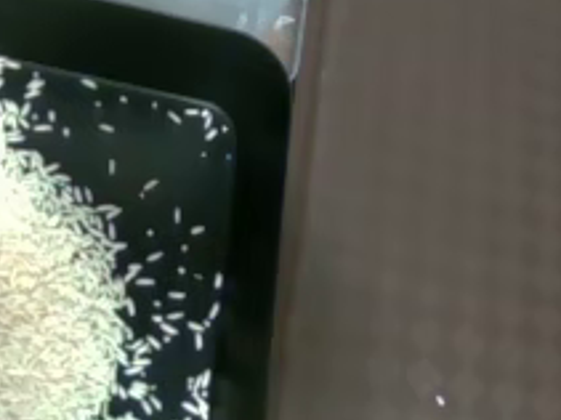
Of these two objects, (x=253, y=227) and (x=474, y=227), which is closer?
(x=253, y=227)

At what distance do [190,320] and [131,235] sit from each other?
3.9cm

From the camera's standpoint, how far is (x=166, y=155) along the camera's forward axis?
0.34 m

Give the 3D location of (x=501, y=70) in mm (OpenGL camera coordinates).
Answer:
(101, 65, -409)

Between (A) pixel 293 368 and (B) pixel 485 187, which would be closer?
(A) pixel 293 368

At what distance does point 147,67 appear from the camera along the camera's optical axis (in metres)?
0.34

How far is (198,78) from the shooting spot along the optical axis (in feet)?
1.13

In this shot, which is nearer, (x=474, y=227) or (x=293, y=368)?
(x=293, y=368)

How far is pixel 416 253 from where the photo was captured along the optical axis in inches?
14.10

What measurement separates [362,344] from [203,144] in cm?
10.0

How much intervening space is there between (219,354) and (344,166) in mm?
98

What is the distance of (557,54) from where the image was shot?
424 millimetres

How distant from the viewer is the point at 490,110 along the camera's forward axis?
399mm

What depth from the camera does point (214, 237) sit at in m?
0.33

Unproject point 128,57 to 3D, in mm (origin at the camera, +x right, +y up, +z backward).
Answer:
(-60, 60, -334)

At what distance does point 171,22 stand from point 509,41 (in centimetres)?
17.7

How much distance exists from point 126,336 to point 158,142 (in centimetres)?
7.9

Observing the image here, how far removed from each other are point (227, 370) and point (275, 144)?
0.277 feet

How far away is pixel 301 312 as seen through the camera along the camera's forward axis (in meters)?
0.33

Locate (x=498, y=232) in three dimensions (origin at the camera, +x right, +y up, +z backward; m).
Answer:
(0.091, -0.009, -0.375)

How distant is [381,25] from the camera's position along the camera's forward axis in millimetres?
398
